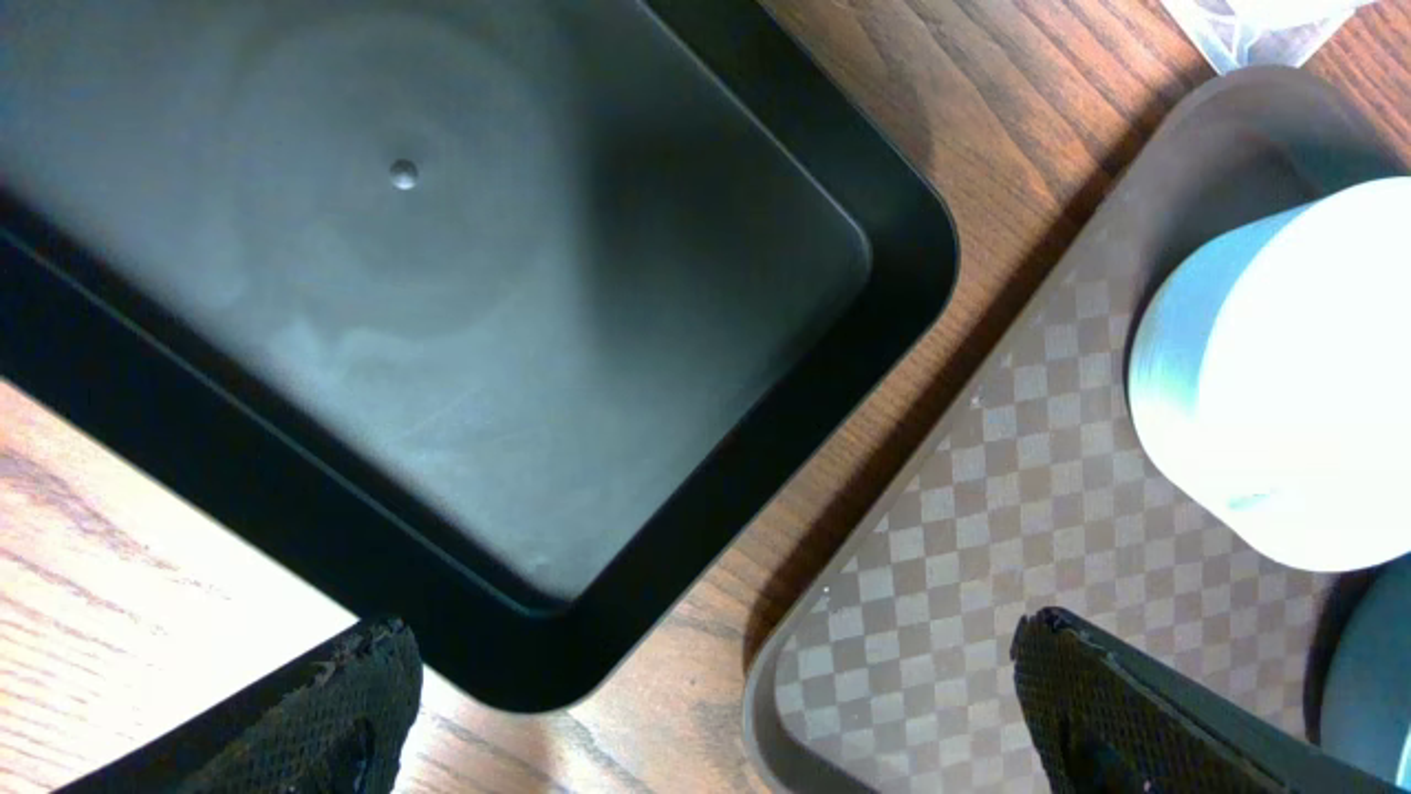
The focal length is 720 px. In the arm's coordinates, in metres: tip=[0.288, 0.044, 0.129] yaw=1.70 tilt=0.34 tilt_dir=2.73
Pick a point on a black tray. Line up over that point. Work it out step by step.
Black tray: pixel (442, 287)
Going straight down, the gripper lands at: (630, 432)
Error right in the picture ≈ -0.056 m
Error up in the picture ≈ 0.046 m
Picture right, in the arm's axes = (cos(yaw), sin(yaw)) = (cos(1.70), sin(1.70)) = (-0.129, 0.992)
Picture up, in the arm's axes = (-sin(yaw), cos(yaw)) = (-0.992, -0.129)
Move = error right × picture right + error up × picture up = -0.056 × (-0.129, 0.992) + 0.046 × (-0.992, -0.129) = (-0.038, -0.061) m
Target = tip + move = (0.288, 0.044) + (-0.038, -0.061) = (0.250, -0.017) m
Distance to move = √((-0.038)² + (-0.061)²) = 0.072 m
Already lined up (within 0.02 m)? 0.072 ≥ 0.02, so no
